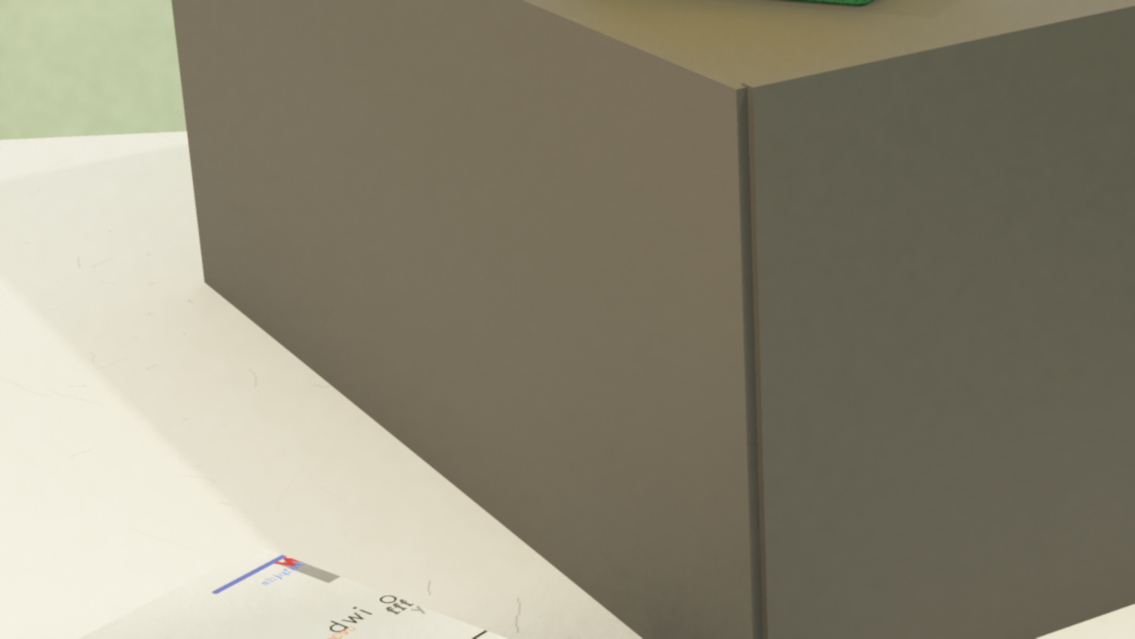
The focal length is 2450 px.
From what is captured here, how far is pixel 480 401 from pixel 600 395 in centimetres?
9.5

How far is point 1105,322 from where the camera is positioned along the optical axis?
2.408 ft

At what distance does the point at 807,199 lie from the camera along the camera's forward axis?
2.186ft

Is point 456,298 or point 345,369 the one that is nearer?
point 456,298

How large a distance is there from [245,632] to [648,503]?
13.8 cm

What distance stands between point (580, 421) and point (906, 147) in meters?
0.157

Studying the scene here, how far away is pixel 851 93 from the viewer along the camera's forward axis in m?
0.663

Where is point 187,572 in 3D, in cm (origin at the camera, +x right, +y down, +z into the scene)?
(-12.9, 8.6, 83.3)

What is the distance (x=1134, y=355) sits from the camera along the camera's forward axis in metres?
0.744

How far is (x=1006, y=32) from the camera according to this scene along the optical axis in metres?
0.682

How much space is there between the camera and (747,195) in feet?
2.164

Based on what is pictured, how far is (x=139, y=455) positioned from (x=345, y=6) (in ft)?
0.623

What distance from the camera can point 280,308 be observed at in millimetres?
1012

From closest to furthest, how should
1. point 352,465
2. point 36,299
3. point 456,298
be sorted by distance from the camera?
point 456,298 < point 352,465 < point 36,299

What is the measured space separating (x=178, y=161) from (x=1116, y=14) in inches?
26.35

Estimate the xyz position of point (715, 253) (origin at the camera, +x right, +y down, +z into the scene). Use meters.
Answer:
(0.041, -0.018, 0.677)

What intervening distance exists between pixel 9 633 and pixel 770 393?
0.917 feet

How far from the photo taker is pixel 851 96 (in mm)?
663

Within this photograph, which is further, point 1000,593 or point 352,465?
point 352,465

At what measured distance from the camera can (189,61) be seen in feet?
3.430

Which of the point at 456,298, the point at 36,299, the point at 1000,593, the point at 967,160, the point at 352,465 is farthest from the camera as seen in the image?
the point at 36,299

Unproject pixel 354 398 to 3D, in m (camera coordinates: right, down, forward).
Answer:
(-0.083, 0.031, 0.958)

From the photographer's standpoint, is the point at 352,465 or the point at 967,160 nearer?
the point at 967,160
